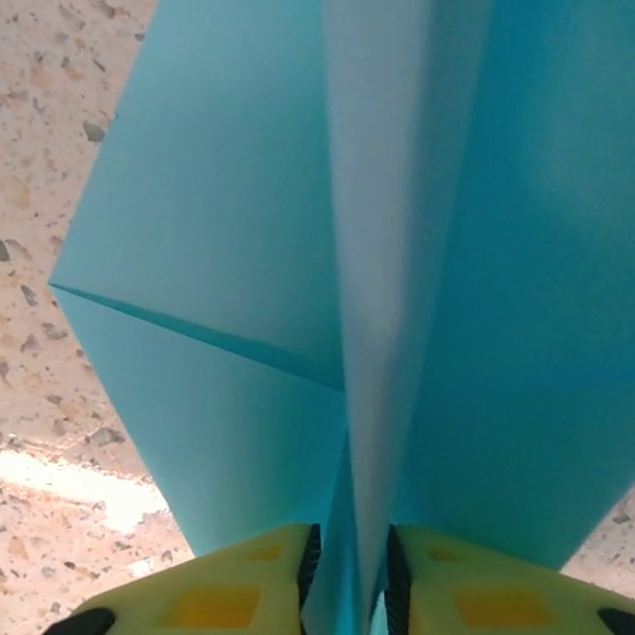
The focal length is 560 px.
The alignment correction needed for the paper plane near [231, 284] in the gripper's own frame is 21 mm left and 40 mm up.
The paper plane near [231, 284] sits 50 mm from the gripper's fingertips.
